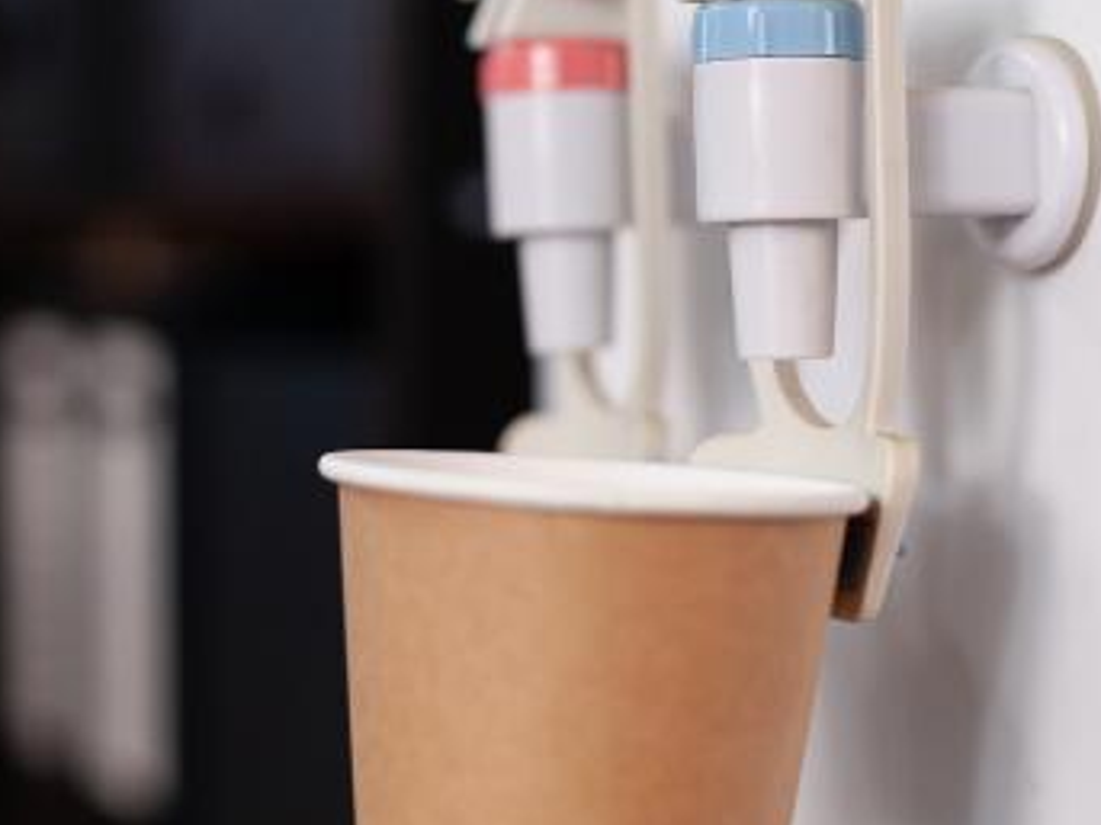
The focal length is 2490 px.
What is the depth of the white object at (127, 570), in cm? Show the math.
Endpoints: (127, 323), (127, 817)
True size ≈ 28.9 cm
Size in pixels = 817 − 323 = 494 px
Distance = focal length × true size ÷ size in pixels = 2490 × 28.9 ÷ 494 = 145.7 cm
